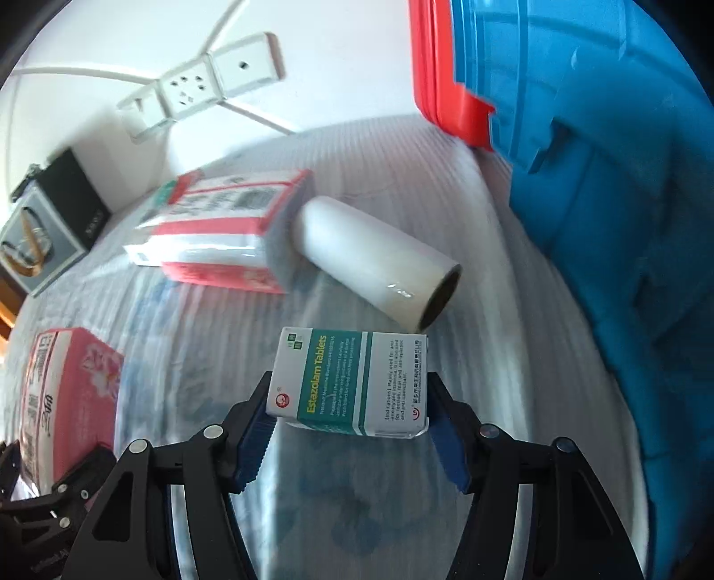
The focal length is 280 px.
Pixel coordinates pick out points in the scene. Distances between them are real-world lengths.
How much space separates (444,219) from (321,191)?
11.8 cm

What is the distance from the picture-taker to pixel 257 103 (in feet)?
1.00

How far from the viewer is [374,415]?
8.5 centimetres

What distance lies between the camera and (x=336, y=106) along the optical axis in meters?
0.34

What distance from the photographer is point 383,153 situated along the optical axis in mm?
275

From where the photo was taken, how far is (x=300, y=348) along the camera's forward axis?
101 mm

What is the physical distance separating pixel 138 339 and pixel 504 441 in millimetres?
251

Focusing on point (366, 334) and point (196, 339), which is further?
point (196, 339)

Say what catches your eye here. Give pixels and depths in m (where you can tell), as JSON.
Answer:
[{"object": "blue crate", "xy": [603, 201]}, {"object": "green-and-white tablet box", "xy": [352, 383], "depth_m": 0.091}, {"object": "white roll", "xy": [374, 263], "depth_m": 0.135}]

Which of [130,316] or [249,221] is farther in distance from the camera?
[130,316]

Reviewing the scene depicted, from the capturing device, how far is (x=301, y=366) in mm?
97

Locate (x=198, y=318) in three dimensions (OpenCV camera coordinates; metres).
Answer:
(-0.112, 0.010, 0.180)

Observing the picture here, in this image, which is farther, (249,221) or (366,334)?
(249,221)

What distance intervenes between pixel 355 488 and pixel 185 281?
19.9 cm

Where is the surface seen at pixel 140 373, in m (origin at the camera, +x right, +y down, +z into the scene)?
(-0.161, 0.052, 0.159)

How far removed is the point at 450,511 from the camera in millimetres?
95

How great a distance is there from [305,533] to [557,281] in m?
0.22

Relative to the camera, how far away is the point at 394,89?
0.33 m
